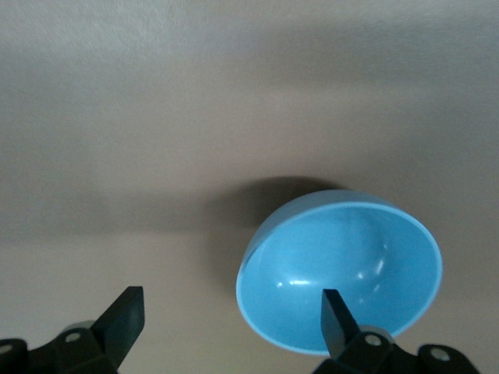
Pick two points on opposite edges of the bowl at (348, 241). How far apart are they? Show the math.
True span ≈ 13.1 cm
Edge pixels: (236, 295), (436, 243)
Span in pixels = √((436 − 236)² + (295 − 243)²) = 207 px
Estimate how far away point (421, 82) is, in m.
0.194
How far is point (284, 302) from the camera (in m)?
0.243
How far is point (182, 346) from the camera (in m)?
0.312
